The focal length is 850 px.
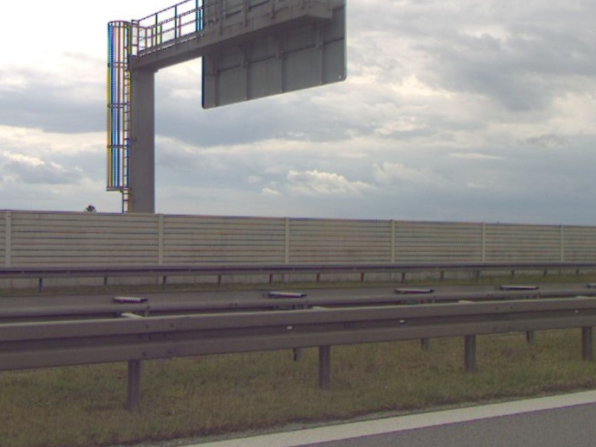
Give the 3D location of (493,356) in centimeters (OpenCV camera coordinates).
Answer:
(198, 135, 962)

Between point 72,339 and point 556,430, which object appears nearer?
point 72,339

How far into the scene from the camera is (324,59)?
2177 centimetres

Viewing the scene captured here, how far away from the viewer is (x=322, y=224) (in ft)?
99.2

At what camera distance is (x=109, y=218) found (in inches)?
968

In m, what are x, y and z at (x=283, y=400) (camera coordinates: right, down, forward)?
(-0.13, 1.33, 6.78)

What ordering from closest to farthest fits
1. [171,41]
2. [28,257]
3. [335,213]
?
[28,257]
[171,41]
[335,213]

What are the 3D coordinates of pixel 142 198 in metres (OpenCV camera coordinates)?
(-5.01, -0.80, 27.17)

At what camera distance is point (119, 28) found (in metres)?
26.6

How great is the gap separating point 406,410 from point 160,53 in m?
20.5

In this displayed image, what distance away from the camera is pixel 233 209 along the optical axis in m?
27.6

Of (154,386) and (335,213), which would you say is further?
(335,213)

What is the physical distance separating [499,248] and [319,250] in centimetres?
967

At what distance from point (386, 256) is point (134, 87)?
10358 mm

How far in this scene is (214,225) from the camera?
27135mm

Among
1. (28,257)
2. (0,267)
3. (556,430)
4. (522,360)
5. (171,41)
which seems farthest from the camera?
(171,41)

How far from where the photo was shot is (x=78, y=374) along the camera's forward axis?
24.0 feet

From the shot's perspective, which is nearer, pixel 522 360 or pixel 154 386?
pixel 154 386

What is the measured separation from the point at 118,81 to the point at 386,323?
20.6 metres

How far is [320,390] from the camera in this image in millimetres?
7230

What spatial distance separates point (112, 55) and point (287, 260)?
8.33 m

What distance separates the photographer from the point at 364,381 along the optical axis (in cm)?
778

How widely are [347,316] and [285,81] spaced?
15892mm
